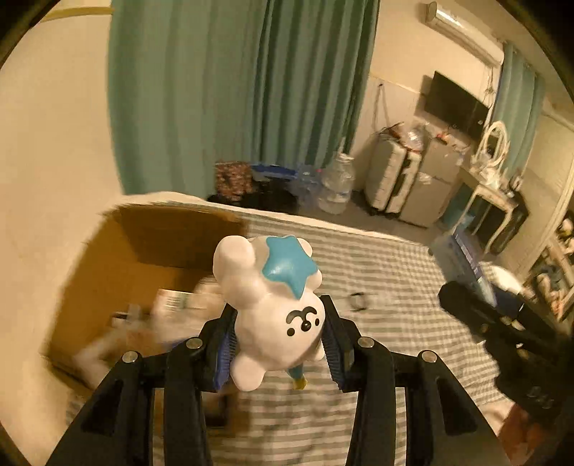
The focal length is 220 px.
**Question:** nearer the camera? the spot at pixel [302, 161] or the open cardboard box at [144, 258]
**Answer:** The open cardboard box at [144, 258] is nearer the lens.

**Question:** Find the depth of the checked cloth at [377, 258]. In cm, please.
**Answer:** I'd say 44.5 cm.

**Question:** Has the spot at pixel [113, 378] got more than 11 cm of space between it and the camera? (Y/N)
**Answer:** N

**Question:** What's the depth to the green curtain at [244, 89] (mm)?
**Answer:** I'd say 1315 mm.

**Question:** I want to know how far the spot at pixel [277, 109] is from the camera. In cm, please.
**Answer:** Around 160.2 cm.

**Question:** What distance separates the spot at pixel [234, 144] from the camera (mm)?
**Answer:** It's roughly 1518 mm from the lens.

